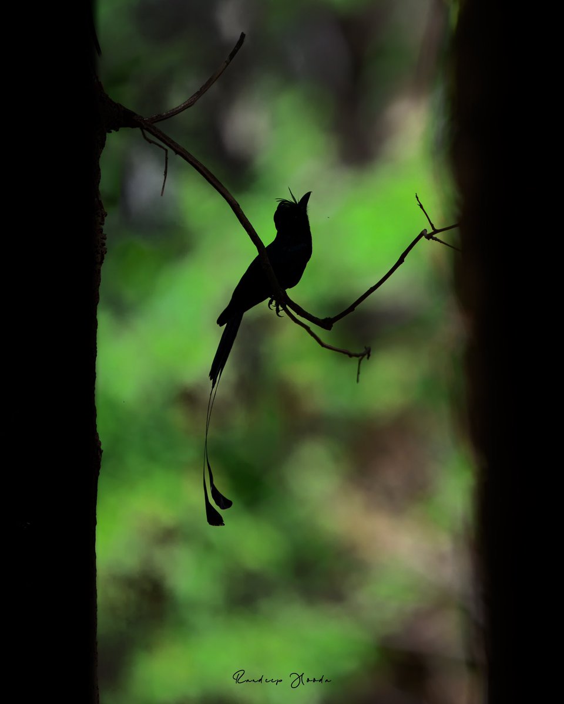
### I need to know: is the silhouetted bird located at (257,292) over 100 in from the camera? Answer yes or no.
No.

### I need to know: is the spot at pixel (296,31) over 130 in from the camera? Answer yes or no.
No.

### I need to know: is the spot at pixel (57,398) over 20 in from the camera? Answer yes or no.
Yes.

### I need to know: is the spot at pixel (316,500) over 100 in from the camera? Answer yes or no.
No.

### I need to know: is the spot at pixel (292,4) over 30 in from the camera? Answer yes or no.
Yes.

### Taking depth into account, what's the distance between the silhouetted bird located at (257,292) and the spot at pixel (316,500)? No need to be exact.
0.38 m.

